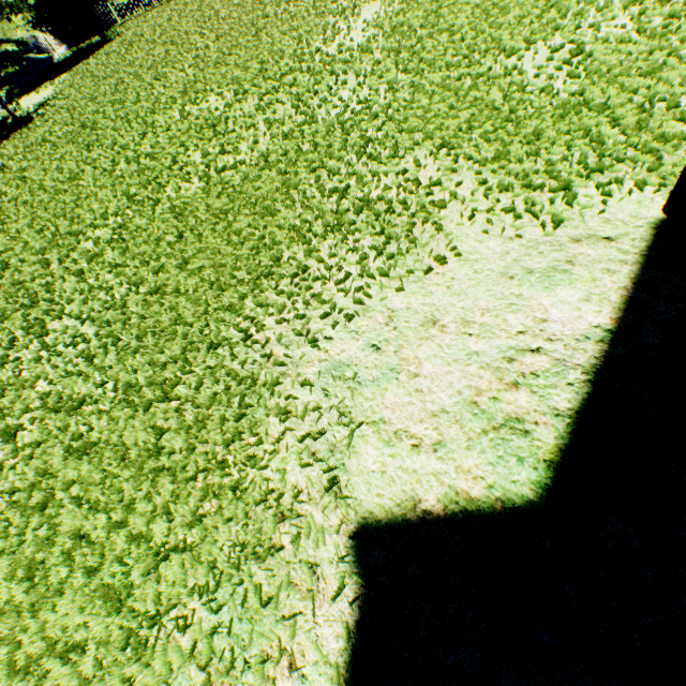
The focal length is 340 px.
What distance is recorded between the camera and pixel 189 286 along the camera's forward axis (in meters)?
3.95

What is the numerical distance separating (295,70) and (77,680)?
9069 millimetres

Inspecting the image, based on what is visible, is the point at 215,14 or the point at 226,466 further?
the point at 215,14

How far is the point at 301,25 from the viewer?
8.56 metres

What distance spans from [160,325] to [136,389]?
789 mm

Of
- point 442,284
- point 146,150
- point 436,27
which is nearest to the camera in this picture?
point 442,284

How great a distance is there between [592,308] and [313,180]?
141 inches

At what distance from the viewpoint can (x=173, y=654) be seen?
6.54 ft

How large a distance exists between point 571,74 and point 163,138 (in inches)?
281

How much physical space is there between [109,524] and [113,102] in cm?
1203

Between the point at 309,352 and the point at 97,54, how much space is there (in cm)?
2222

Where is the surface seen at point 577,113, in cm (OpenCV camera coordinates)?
(254, -250, 372)

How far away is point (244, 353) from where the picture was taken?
3227 mm

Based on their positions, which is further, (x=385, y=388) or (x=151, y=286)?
(x=151, y=286)

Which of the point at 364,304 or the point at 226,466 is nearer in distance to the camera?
the point at 226,466

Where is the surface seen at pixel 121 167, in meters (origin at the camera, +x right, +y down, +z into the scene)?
(-4.42, -3.50, 6.86)

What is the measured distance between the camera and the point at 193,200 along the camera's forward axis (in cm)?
506

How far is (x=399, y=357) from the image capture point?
8.98 feet

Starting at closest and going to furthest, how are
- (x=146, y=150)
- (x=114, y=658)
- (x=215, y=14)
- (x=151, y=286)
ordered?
(x=114, y=658) < (x=151, y=286) < (x=146, y=150) < (x=215, y=14)

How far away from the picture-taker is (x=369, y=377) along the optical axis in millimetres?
2713

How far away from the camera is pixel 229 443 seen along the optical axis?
8.86 ft

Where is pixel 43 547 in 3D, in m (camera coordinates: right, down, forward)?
(-2.28, 1.55, 2.61)

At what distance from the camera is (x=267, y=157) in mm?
5250
